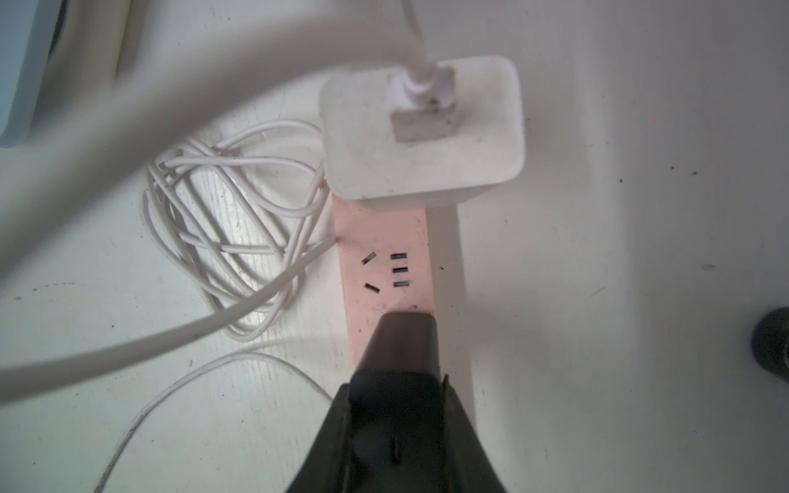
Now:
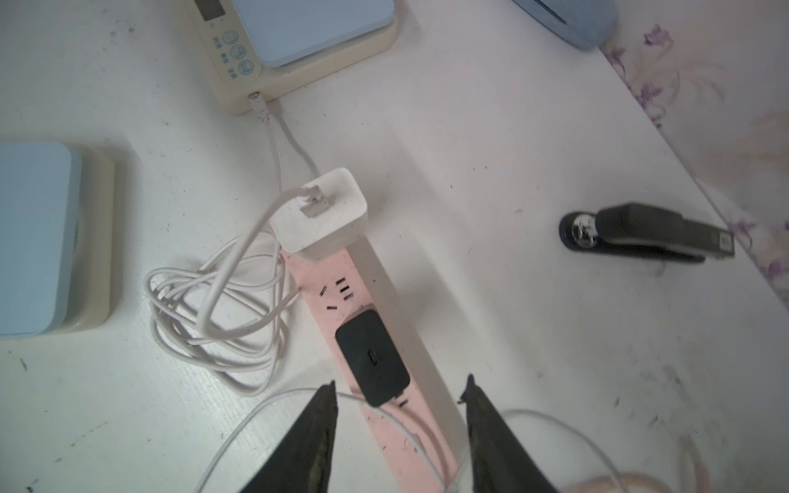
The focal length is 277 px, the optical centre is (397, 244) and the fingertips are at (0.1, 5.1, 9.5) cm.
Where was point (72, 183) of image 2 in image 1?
out of view
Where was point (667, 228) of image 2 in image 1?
out of view
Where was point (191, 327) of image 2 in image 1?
[188, 220]
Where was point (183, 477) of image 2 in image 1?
[138, 383]
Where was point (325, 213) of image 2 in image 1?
[432, 146]
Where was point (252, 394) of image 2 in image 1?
[238, 335]
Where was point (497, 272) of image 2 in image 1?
[627, 340]
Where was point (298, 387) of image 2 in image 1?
[294, 365]
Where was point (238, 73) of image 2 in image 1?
out of view
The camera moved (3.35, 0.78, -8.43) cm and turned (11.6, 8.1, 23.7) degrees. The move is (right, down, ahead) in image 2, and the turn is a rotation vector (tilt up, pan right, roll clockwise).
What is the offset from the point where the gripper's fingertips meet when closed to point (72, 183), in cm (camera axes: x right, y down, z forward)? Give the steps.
In image 1: out of view, so can't triangulate
Depth by eye ≈ 19.5 cm
Right of the camera ≈ -22.9 cm
Down from the camera ≈ -4.0 cm
From the fingertips = (right, down, depth) − fingertips = (-22.9, -4.0, 19.5) − (0.1, 5.1, 9.5) = (-23.0, -9.1, 10.0) cm
If I closed now, would that point be between the fingertips? no
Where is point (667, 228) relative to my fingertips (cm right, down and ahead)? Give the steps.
In image 1: out of view, so can't triangulate
Depth by eye ≈ 21.9 cm
Right of the camera = (x − centre x) × depth / focal length = (667 − 397) × 21.9 / 277 = 21.3 cm
Down from the camera = (y − centre y) × depth / focal length = (228 − 244) × 21.9 / 277 = -1.3 cm
From the fingertips = (right, down, depth) − fingertips = (21.3, -1.3, 21.9) − (0.1, 5.1, 9.5) = (21.2, -6.4, 12.4) cm
If I closed now, would that point be between the fingertips? no
